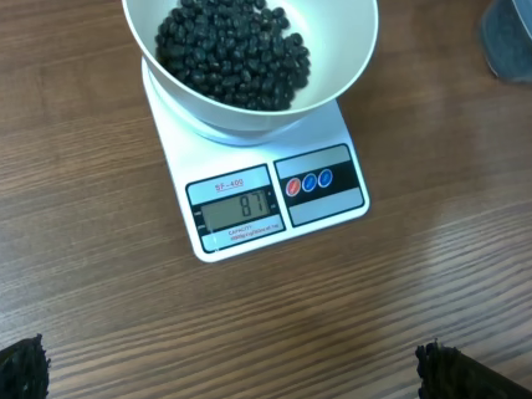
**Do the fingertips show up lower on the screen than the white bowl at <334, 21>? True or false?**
True.

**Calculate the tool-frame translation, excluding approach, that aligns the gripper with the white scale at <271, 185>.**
Right by 22 millimetres; down by 43 millimetres.

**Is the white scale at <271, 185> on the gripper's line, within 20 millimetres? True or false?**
False.

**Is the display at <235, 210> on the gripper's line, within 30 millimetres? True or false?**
False.

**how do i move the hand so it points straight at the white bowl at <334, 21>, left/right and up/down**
Right by 69 millimetres; up by 75 millimetres.

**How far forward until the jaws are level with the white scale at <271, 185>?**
Approximately 229 millimetres.

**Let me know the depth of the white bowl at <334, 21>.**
Approximately 304 millimetres.

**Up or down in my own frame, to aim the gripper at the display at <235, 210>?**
Down.

